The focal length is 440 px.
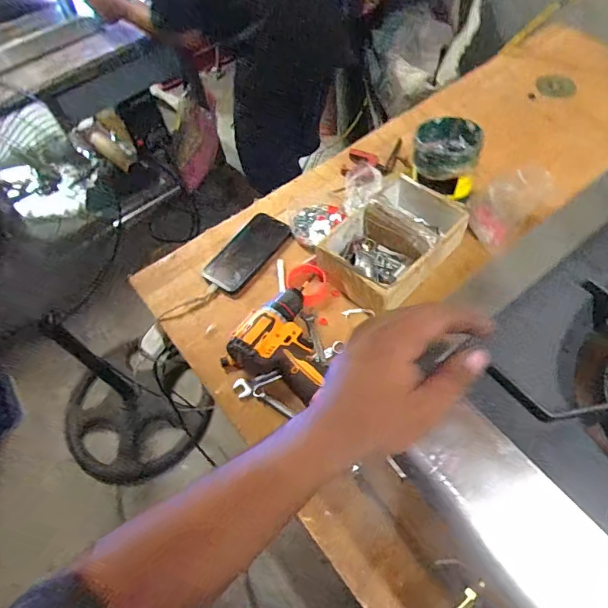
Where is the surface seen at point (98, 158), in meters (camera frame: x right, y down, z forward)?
(-0.771, -0.551, 1.743)

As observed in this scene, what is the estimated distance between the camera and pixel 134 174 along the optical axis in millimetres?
1749

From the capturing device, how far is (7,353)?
1337mm

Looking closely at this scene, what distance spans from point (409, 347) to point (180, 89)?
71.43 inches

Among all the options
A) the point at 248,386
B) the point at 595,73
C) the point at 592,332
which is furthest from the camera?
the point at 595,73

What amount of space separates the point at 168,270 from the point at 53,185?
4.168ft

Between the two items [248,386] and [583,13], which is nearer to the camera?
[248,386]

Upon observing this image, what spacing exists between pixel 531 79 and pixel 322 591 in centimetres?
136.8

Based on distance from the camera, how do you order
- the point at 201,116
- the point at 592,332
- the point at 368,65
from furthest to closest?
the point at 201,116
the point at 368,65
the point at 592,332

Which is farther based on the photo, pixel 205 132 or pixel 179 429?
pixel 205 132

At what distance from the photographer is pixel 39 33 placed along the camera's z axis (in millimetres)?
1271

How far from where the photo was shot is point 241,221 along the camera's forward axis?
83.2cm

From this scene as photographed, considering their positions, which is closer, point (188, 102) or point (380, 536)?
point (380, 536)

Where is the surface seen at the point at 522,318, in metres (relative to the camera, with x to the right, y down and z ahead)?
(0.184, 0.012, 0.360)

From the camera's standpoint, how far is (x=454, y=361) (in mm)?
281

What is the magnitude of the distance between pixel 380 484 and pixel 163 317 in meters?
0.424

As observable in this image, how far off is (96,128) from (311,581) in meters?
1.681

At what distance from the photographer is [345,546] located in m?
0.556

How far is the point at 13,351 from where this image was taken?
1.335m

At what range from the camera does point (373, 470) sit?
1.911 feet

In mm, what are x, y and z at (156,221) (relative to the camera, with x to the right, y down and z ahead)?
(-584, -328, 1825)

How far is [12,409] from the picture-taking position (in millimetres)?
1516

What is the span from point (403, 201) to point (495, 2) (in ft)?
2.650
